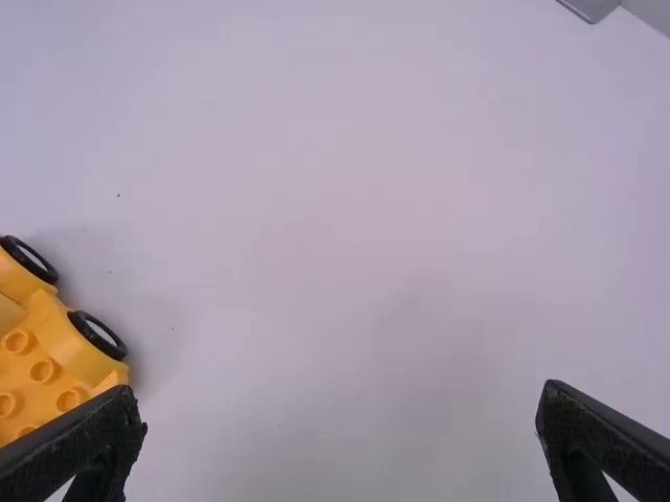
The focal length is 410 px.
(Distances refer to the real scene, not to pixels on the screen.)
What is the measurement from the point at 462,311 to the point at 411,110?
0.116 meters

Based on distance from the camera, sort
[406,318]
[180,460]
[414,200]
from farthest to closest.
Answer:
[414,200] → [406,318] → [180,460]

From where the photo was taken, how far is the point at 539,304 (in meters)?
0.193

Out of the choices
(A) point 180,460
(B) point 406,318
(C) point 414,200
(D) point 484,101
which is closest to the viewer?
(A) point 180,460

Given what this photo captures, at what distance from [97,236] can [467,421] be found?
189mm

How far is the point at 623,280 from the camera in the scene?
200mm

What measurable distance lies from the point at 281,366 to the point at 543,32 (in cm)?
25.9

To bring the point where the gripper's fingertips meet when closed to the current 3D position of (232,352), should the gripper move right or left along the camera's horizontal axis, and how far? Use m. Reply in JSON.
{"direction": "left", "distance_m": 0.046}

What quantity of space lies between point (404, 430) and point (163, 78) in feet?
0.731

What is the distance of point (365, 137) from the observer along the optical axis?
0.731 ft

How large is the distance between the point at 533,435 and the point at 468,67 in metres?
0.203

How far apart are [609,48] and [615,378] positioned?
0.676 ft

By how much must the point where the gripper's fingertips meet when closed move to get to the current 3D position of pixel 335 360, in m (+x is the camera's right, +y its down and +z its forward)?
(-0.001, 0.011, 0.085)

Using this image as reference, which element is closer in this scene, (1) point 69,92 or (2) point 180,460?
(2) point 180,460

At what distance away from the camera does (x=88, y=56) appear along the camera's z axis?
9.22 inches

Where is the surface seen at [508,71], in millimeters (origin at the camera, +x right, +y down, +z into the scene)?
(104, -111, 245)

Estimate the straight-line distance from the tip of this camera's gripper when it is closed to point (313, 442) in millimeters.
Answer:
84

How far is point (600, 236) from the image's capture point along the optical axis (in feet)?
0.682

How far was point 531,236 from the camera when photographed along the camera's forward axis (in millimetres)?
206

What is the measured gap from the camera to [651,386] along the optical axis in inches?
7.17

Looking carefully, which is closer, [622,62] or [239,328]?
[239,328]

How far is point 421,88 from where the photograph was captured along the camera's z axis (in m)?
0.237

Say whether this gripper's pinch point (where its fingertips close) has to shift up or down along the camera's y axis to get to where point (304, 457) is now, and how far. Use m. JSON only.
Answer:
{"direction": "down", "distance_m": 0.047}

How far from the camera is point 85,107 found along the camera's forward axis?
222 millimetres

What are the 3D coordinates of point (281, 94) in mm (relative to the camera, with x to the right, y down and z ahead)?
(-31, -91, 231)

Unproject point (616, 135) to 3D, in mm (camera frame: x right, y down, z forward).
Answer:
(160, -69, 232)

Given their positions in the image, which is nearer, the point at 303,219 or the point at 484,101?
the point at 303,219
